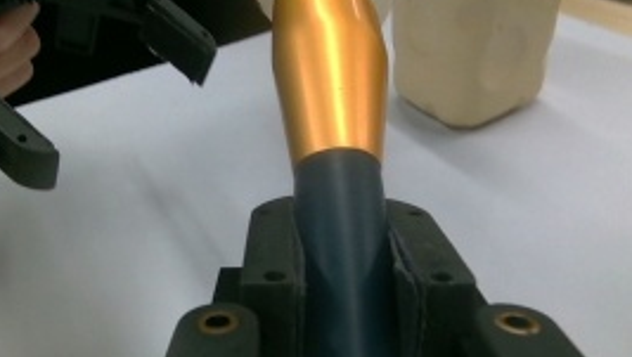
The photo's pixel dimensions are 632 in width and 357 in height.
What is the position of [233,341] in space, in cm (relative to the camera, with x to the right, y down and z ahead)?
(-1.0, 2.0, 6.1)

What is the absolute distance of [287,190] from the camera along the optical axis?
1.037 ft

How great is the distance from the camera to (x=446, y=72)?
323mm

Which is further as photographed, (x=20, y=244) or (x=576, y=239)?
(x=20, y=244)

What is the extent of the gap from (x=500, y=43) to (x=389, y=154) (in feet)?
0.298

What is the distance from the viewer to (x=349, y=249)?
7.7 cm

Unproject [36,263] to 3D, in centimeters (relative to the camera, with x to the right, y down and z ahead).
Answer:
(-16.3, 5.0, 28.9)

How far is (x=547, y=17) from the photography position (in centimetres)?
31.6

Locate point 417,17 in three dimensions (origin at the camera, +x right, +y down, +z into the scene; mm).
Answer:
(62, -98, 324)

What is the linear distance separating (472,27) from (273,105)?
0.533 feet

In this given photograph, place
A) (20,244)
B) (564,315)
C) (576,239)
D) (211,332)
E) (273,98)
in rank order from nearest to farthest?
(211,332) < (564,315) < (576,239) < (20,244) < (273,98)

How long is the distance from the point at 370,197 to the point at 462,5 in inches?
9.57

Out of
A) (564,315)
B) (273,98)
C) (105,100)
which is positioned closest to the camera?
(564,315)

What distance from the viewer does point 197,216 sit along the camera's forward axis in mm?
306

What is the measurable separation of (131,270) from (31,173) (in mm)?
119

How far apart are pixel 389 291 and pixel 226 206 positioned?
0.791 ft

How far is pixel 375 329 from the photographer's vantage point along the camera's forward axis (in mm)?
75

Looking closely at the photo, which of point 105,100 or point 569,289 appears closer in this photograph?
point 569,289

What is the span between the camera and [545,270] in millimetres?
244

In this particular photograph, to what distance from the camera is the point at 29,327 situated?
0.822 ft

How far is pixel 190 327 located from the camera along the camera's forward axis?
63 millimetres

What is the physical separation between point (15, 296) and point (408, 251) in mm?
267

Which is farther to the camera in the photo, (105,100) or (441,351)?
(105,100)
